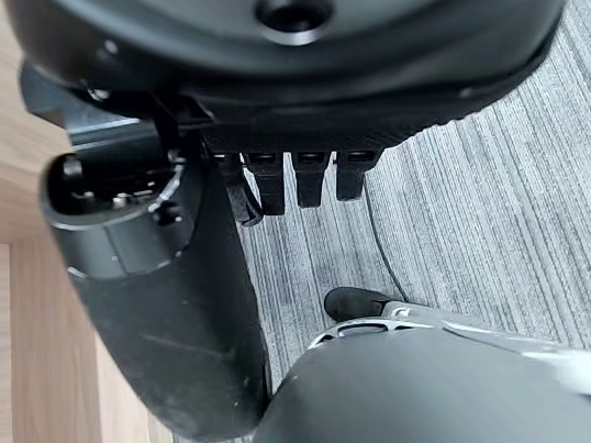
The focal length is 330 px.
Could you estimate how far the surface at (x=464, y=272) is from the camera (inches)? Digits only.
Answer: 20.8
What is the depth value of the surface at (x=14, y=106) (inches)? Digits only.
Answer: 14.0
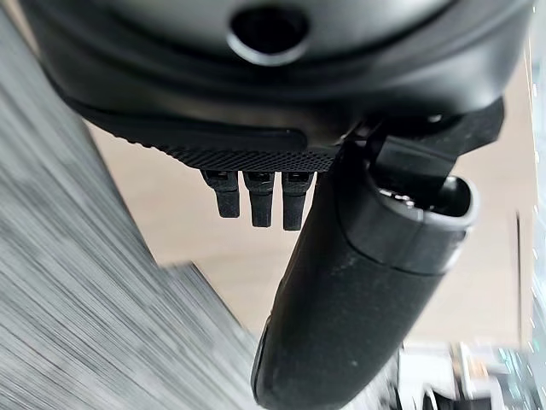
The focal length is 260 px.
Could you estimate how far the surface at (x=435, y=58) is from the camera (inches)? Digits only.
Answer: 1.7
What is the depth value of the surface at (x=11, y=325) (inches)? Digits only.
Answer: 20.4
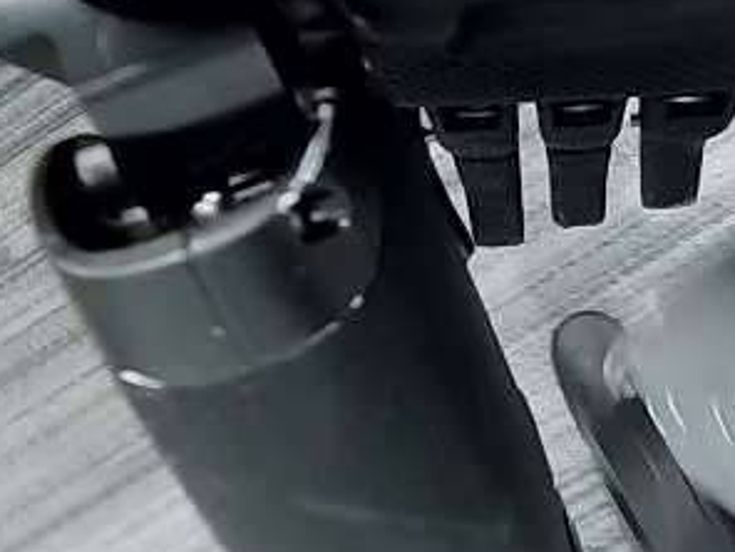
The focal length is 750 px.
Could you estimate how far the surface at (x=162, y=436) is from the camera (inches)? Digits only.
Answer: 3.3
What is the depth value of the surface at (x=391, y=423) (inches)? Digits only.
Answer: 3.1
